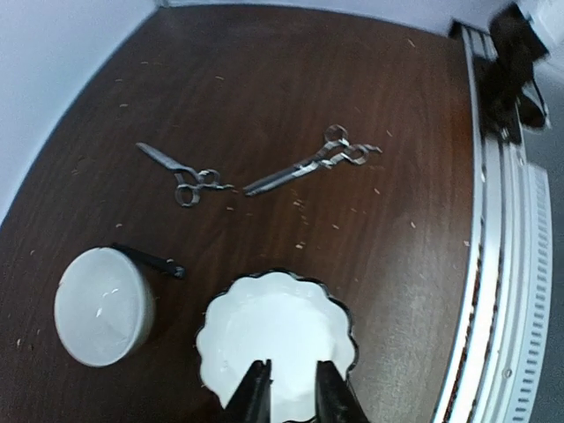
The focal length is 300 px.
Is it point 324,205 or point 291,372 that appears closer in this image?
point 291,372

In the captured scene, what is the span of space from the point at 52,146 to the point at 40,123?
0.239 ft

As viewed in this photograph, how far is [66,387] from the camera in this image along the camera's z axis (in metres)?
0.258

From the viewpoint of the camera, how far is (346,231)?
31.2 cm

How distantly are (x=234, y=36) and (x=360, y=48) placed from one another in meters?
0.228

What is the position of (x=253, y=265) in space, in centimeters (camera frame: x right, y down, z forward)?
(-3.7, 4.7, 30.5)

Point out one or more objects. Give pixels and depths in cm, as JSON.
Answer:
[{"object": "round white bowl", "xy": [101, 304], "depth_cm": 27.5}, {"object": "scalloped white bowl", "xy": [278, 339], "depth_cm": 26.4}]

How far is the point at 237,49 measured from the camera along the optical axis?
0.448 meters

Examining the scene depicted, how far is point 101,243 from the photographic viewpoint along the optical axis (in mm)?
327

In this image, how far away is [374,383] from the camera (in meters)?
0.251

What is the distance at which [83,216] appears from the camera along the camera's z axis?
34.5cm

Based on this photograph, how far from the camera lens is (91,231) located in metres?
0.335

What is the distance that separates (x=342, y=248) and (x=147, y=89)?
40.5cm

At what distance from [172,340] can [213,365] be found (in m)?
0.068

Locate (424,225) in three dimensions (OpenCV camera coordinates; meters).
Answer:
(0.150, 0.005, 0.308)

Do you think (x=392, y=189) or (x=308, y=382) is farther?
(x=392, y=189)

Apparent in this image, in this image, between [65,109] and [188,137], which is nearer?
[188,137]

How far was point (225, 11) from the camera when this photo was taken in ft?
1.685
